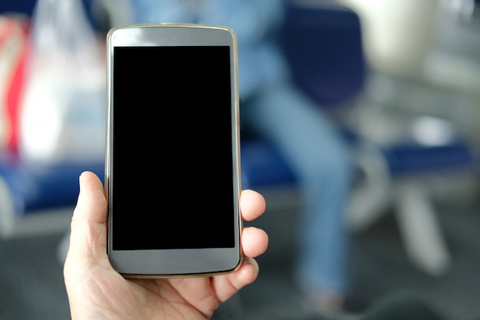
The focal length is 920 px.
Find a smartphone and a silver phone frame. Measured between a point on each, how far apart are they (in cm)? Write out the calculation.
Smartphone: at (172, 150), depth ≈ 54.0 cm
Silver phone frame: at (174, 255), depth ≈ 53.5 cm
Offset in the image plane ≈ 6.1 cm
Depth offset = 54.0 − 53.5 = 0.5 cm
Straight-line distance = √(offset in the image plane² + depth offset²) = √(6.1² + 0.5²) = 6.1 cm
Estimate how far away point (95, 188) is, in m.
0.516
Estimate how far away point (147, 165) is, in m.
0.539
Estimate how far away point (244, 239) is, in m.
0.523
